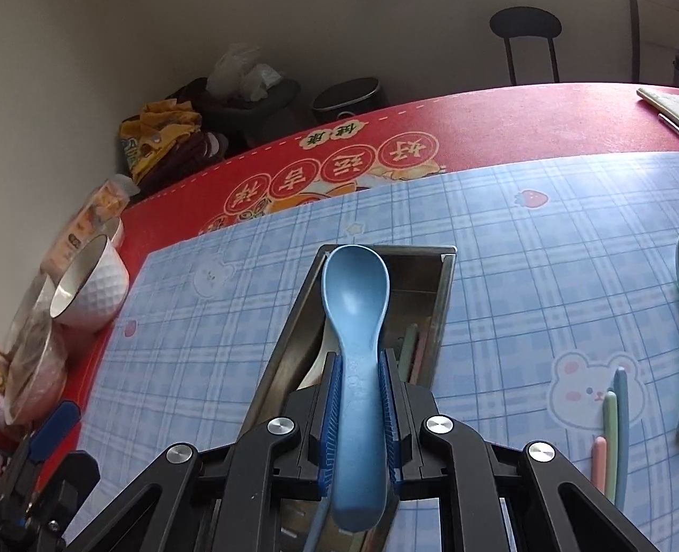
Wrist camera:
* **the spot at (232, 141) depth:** 0.91 meters
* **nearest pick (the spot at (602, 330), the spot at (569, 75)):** The spot at (602, 330)
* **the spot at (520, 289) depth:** 0.20 meters
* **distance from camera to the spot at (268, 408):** 0.18 meters
